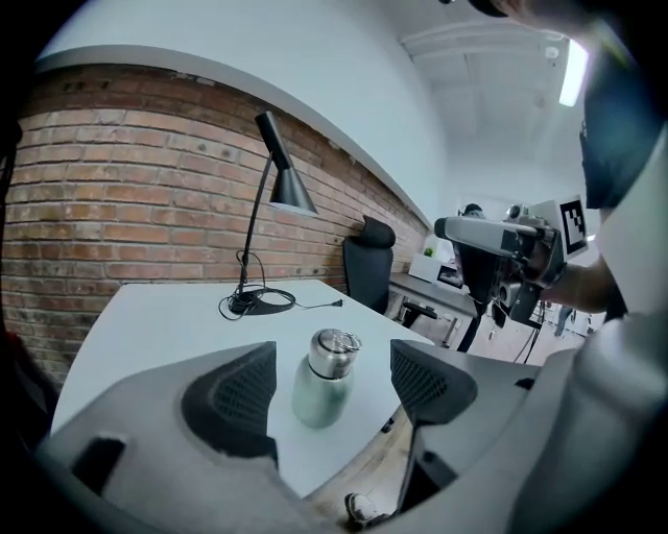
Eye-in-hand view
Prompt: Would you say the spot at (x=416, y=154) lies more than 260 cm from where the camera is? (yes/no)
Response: No.

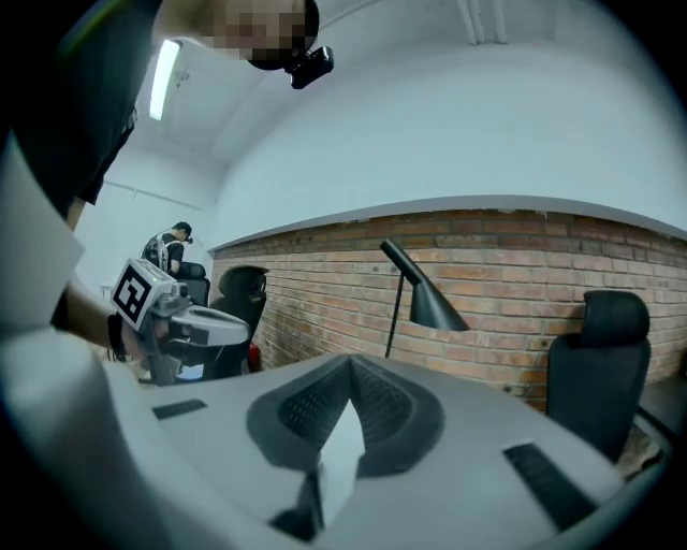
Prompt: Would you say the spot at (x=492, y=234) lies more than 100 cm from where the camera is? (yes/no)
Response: No.

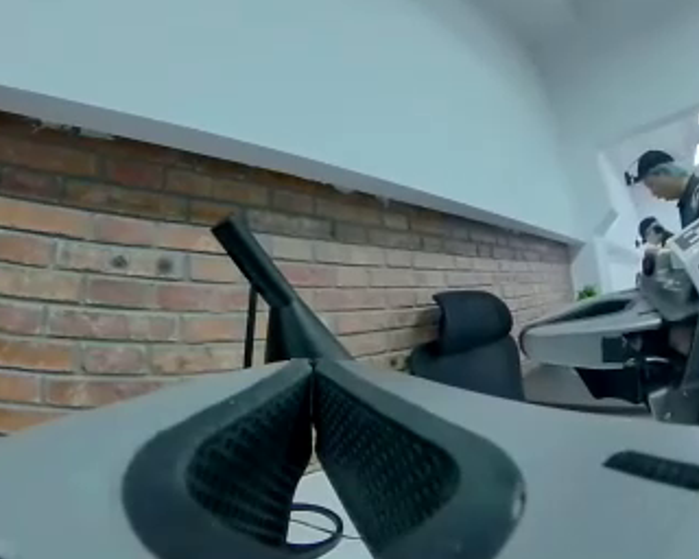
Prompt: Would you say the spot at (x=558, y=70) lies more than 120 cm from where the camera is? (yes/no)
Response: Yes.

